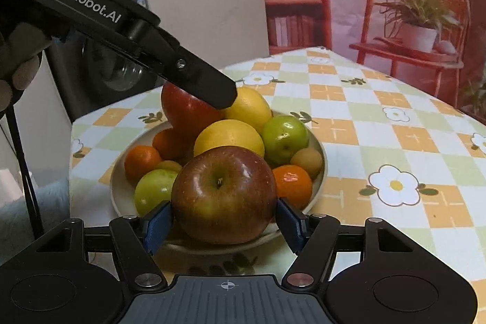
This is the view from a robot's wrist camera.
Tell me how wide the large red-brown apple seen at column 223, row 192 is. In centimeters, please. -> 5.5 cm.
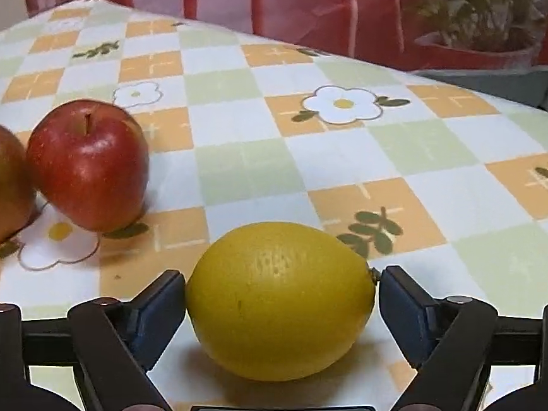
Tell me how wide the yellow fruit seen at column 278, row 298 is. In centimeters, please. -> 5.2 cm.
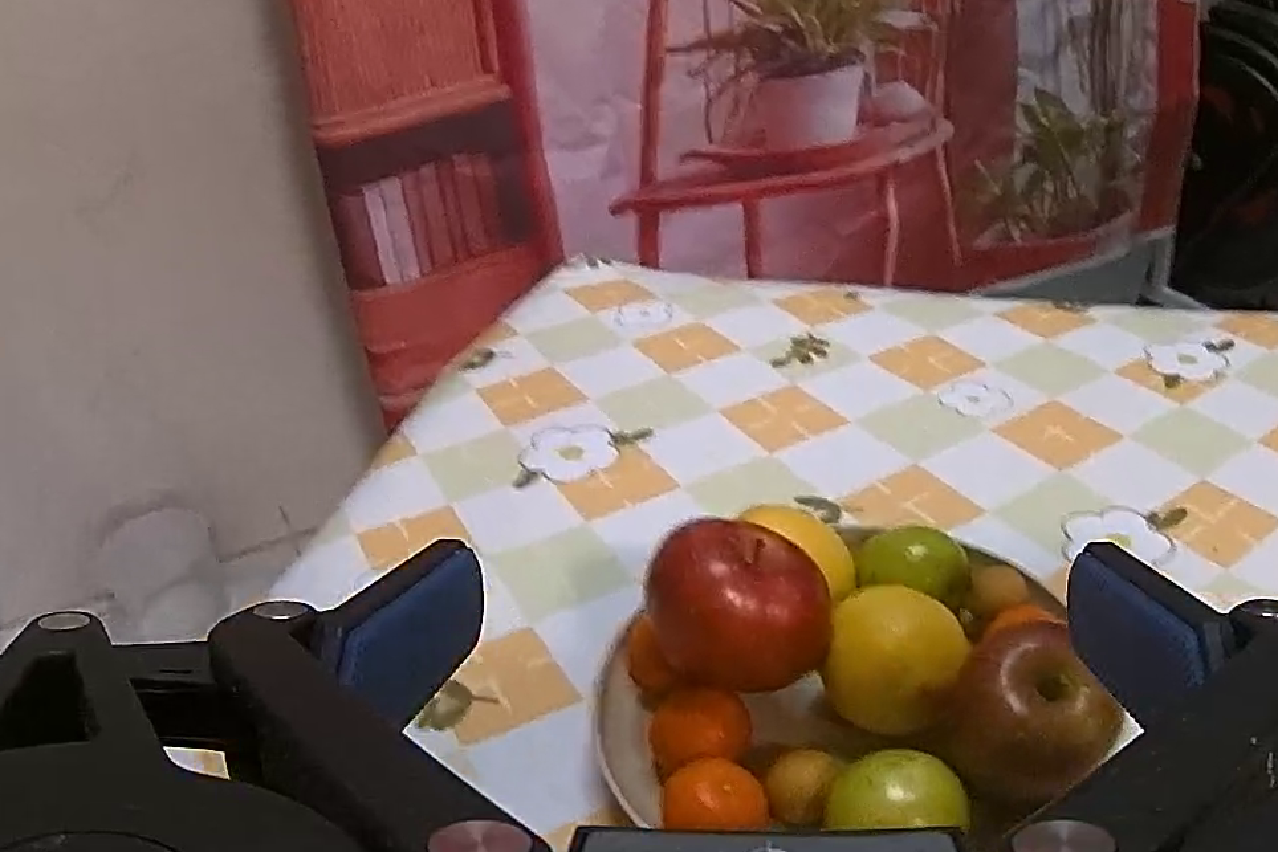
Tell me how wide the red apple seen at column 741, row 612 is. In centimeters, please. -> 6.4 cm.
